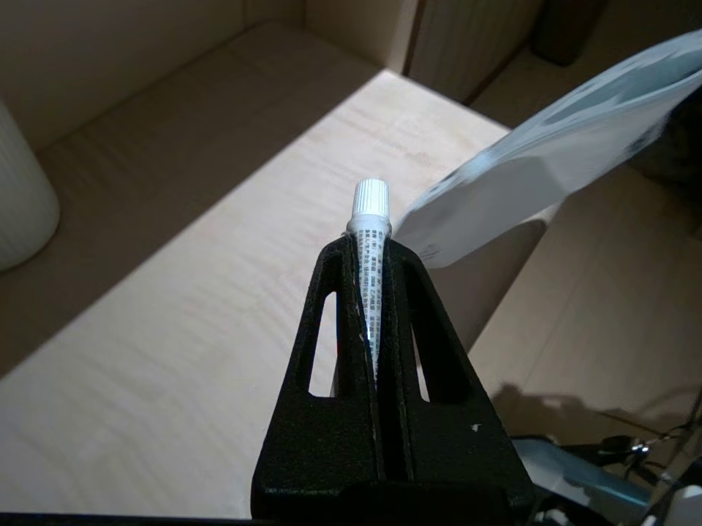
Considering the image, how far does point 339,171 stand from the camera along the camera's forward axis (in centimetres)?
38.2

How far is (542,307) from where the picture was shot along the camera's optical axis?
1200mm

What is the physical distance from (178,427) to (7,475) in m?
0.09

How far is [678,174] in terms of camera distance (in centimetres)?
149.9

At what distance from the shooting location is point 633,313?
48.59 inches

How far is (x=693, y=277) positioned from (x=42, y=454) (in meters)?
1.53

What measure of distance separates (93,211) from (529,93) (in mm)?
1741

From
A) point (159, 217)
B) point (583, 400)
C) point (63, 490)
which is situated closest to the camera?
point (63, 490)

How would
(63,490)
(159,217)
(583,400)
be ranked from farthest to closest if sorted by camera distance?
(583,400) > (159,217) > (63,490)

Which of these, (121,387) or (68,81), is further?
(68,81)

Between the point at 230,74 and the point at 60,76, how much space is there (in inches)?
5.59

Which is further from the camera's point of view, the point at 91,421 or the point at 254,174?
the point at 254,174

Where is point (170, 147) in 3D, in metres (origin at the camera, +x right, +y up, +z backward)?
(-0.145, 0.092, -0.375)

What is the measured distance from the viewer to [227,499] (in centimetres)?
25.1

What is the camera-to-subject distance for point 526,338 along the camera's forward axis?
114.9cm

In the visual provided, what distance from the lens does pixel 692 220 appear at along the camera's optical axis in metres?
1.43

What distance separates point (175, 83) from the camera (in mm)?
418

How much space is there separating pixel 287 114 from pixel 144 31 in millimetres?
136

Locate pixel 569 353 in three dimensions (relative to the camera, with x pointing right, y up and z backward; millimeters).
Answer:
(513, -212, -1146)

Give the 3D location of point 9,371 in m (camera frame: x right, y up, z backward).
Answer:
(-0.202, -0.064, -0.269)

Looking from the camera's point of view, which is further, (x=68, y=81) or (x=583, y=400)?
(x=583, y=400)

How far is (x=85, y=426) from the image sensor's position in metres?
0.26

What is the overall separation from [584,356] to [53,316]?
114.7 cm
